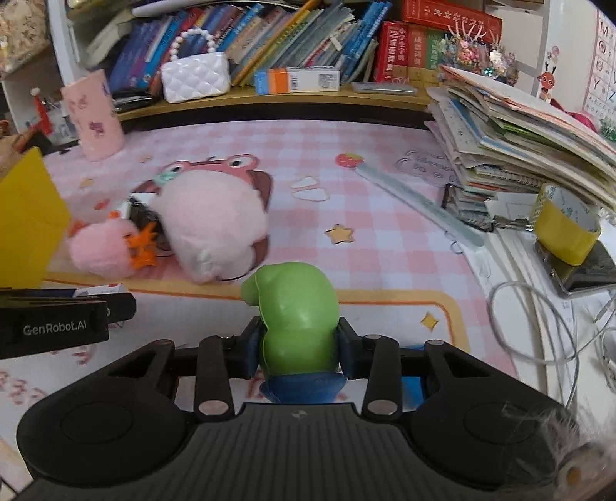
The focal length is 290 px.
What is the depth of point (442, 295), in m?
0.213
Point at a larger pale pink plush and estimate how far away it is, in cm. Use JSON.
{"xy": [212, 214], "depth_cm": 19.2}
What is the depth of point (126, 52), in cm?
43.2
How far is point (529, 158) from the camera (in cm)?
22.0
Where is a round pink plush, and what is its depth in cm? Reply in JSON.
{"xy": [99, 251], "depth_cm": 20.0}
